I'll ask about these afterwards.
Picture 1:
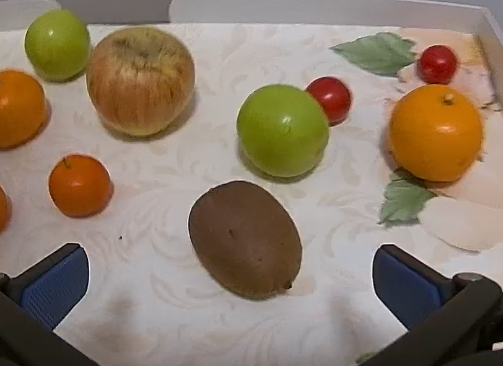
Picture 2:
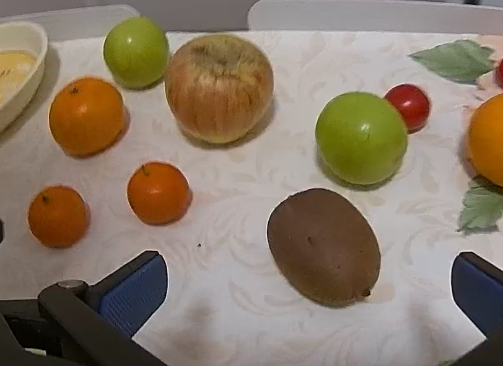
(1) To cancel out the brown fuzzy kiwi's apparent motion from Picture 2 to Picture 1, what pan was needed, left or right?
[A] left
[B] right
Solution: [A] left
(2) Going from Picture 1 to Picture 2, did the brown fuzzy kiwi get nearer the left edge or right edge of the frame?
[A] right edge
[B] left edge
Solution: [A] right edge
